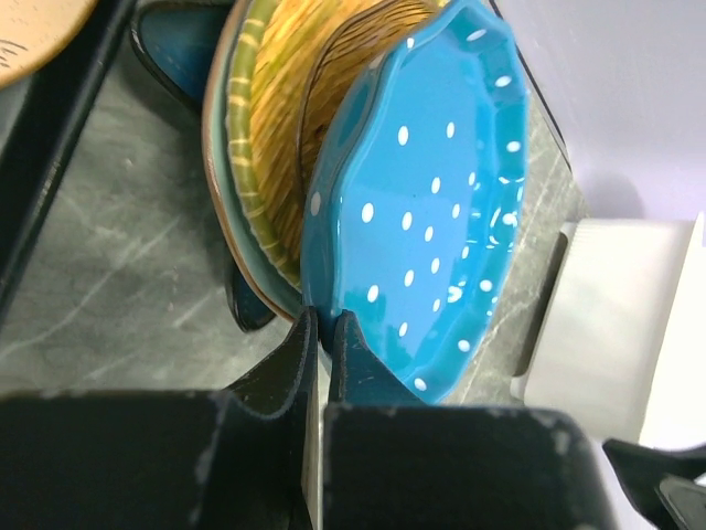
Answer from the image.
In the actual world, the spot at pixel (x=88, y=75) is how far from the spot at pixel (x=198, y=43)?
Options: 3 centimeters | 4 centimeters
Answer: 4 centimeters
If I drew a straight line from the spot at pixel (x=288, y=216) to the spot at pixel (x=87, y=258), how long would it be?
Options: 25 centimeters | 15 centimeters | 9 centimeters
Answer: 9 centimeters
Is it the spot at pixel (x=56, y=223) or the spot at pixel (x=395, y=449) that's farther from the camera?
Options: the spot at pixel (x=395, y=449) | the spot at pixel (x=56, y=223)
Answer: the spot at pixel (x=56, y=223)
